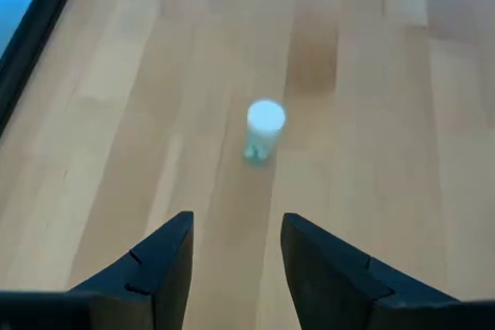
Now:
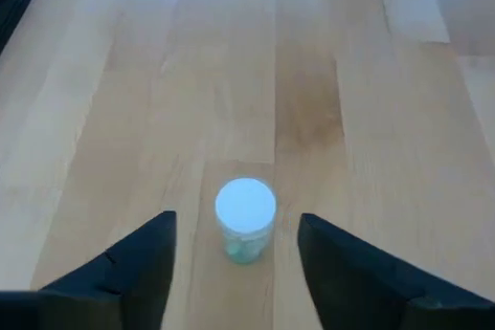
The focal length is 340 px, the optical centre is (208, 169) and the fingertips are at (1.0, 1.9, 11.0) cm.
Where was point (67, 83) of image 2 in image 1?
[126, 25]
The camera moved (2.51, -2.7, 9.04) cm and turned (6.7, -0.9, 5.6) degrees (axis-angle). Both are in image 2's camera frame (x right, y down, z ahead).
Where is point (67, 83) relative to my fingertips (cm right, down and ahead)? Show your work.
In image 1: (126, 25)
Lens distortion: small
With the camera's turn undone = (126, 25) rotated by (-6.7, 0.9, -5.6) degrees = (124, 78)
Shift in x = 124 - 67 = 57 px
Pixels from centre = 124 - 208 = -84 px
Depth = (focal length × move right - pixels from centre × move ahead) / shift = (340 × 2.51 - (-84) × 9.04) / 57 = (853.4 - (-759.36)) / 57 = 1612.76 / 57 = 28.3 cm
Right of the camera = (x - centre x) × depth / focal length = (67 - 208) × 28.3 / 340 = -11.7 cm
Down from the camera = (y - centre y) × depth / focal length = (83 - 169) × 28.3 / 340 = -7.2 cm
Offset = (right, down, depth) - fingertips = (-11.7, -7.2, 28.3) - (1.0, 1.9, 11.0) = (-12.7, -9.1, 17.3) cm
Between the fingers? no
